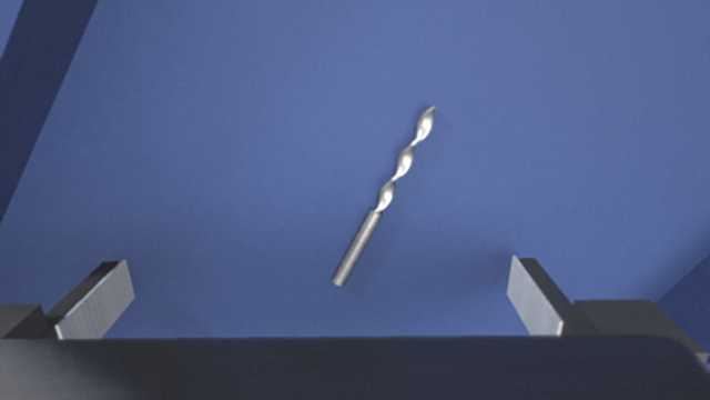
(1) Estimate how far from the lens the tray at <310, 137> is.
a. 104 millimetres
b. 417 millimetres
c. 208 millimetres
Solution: a.
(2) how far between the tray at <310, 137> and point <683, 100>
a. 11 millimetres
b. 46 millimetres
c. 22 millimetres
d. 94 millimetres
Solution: d.
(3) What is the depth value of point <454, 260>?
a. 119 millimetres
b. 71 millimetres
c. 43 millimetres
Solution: a.
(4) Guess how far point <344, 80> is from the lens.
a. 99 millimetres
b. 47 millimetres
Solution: a.
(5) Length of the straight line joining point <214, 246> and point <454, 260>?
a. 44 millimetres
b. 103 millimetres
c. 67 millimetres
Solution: c.
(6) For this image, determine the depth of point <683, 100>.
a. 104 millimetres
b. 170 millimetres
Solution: a.
